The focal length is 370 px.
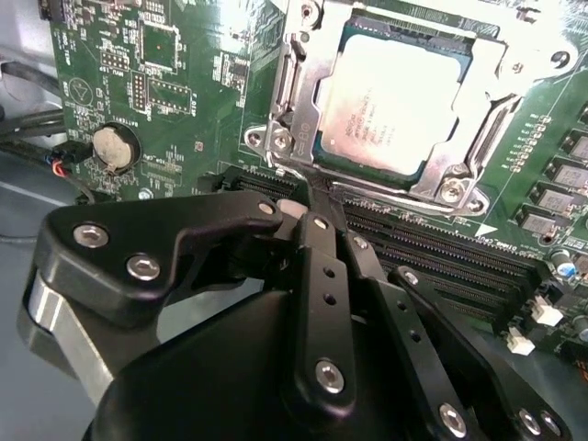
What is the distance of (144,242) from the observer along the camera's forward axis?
0.075m

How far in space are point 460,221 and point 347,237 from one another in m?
0.057

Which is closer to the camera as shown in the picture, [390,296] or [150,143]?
[390,296]

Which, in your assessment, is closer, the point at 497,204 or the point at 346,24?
the point at 346,24

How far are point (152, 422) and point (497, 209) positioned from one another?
0.141 metres

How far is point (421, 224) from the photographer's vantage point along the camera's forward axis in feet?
0.509

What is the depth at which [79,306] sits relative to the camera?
6.7 cm

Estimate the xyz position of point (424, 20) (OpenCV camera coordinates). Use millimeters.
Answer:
(42, -63, 115)

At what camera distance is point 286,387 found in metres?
0.062

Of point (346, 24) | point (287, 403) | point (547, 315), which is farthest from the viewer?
point (547, 315)

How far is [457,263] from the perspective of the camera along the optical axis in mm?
158

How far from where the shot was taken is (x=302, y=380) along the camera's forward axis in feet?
0.195

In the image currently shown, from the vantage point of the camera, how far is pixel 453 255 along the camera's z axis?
15.9 cm

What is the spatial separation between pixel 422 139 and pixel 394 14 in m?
0.042

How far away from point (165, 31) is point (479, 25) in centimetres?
11.2

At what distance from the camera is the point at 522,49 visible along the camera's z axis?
0.368 ft

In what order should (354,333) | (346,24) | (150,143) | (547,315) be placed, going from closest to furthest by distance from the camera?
(354,333) → (346,24) → (547,315) → (150,143)

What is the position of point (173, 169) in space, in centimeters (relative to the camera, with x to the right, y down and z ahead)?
(-5.7, -2.3, 17.3)

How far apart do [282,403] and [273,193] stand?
111 mm

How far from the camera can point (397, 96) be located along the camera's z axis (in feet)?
0.410

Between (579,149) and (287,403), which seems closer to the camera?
(287,403)

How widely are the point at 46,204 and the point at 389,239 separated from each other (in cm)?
17.7

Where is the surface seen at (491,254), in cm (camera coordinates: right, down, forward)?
(8.4, 1.5, 15.1)
